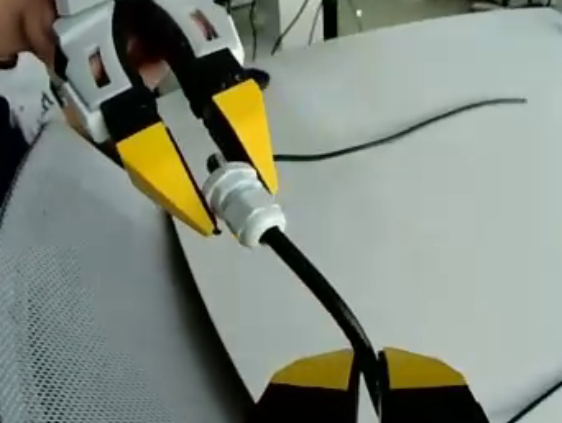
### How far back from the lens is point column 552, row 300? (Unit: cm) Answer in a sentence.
The estimated depth of point column 552, row 300 from the camera is 24.7 cm.

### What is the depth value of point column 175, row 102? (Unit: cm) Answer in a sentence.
In this image, the depth of point column 175, row 102 is roughly 51.0 cm.

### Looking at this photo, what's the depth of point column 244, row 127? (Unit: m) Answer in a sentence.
Looking through the camera, point column 244, row 127 is about 0.137 m away.

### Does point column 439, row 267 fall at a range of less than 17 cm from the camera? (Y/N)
N

